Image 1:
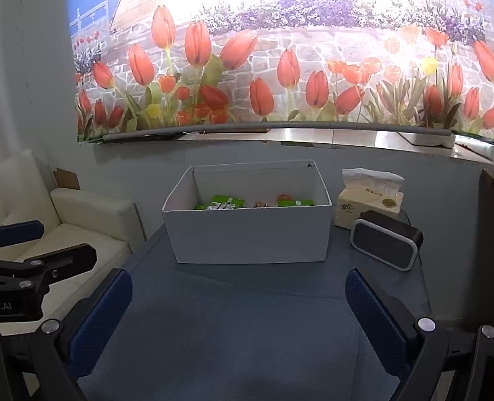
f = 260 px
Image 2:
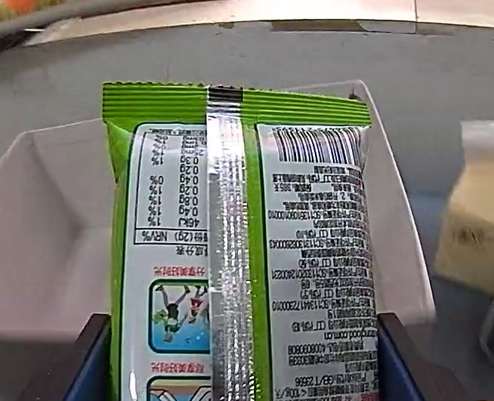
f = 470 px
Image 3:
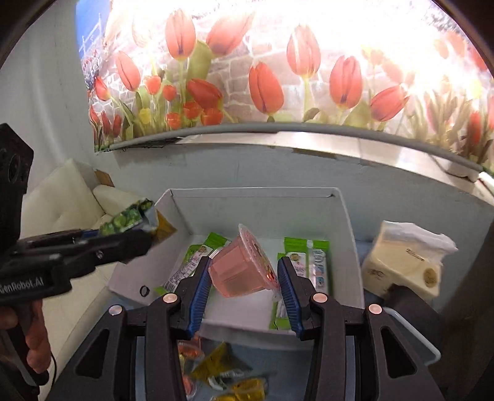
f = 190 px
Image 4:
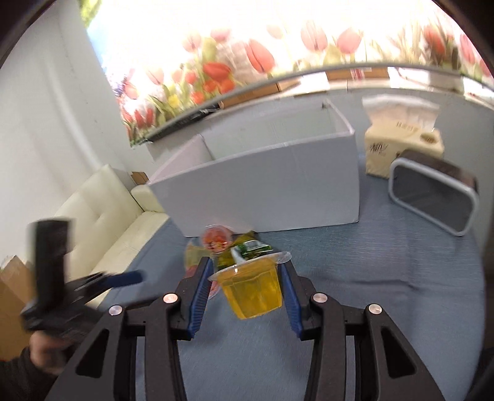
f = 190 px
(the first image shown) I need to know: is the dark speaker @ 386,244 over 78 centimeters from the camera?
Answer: No.
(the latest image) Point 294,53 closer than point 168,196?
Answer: No.
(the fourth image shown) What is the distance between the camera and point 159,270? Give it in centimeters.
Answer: Close to 28.4 centimeters.
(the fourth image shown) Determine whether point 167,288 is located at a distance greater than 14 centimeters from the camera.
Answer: Yes.
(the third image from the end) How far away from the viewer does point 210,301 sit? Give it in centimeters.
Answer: I'd say 10.3 centimeters.
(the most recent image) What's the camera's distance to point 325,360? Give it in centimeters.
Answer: 4.3 centimeters, roughly.
